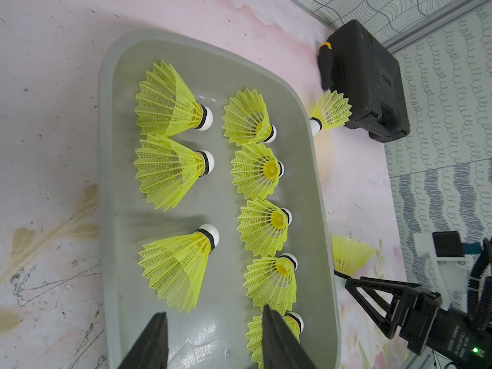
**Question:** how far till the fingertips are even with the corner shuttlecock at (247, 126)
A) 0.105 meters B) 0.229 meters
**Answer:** B) 0.229 meters

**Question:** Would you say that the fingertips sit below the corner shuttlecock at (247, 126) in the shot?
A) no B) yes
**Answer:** B) yes

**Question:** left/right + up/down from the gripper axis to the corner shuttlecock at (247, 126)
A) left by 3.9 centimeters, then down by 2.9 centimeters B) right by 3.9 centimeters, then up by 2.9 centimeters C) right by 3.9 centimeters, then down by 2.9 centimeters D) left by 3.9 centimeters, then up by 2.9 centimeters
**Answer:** B) right by 3.9 centimeters, then up by 2.9 centimeters

